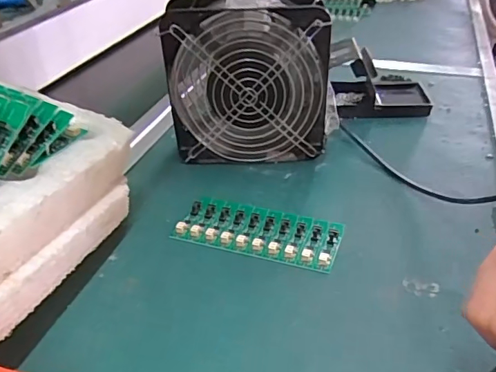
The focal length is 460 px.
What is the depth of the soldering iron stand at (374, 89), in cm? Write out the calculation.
Edge pixels: (334, 98), (430, 98)
True span ≈ 11.9 cm
Apparent span = 430 - 334 = 96 px
Distance from the camera = focal length · true span / apparent span = 460 · 11.9 / 96 = 57.0 cm
